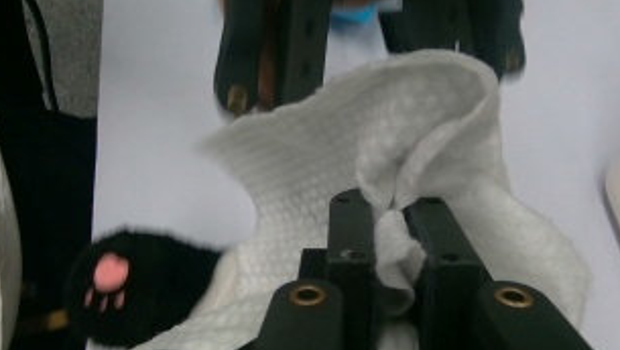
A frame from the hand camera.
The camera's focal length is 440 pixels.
Along the camera's viewing axis, the spot at pixel <492, 294> is 6.6 cm out.
Relative to the camera, the white wipe near <387, 192> sits at a depth of 10.1 cm.
Measured point to point, the white wipe near <387, 192> and the spot at pixel <450, 230> are 2.2 cm apart.
From where the picture was taken, the spot at pixel <149, 206> is about 27.4 cm away.
From the viewpoint, the spot at pixel <57, 15> is farther than the spot at pixel <135, 70> by approximately 98.6 cm.
Straight-line distance, the spot at pixel <492, 294> to the spot at pixel <57, 15>: 152.3 cm.
The spot at pixel <484, 125> sits 9.7 cm from the camera.
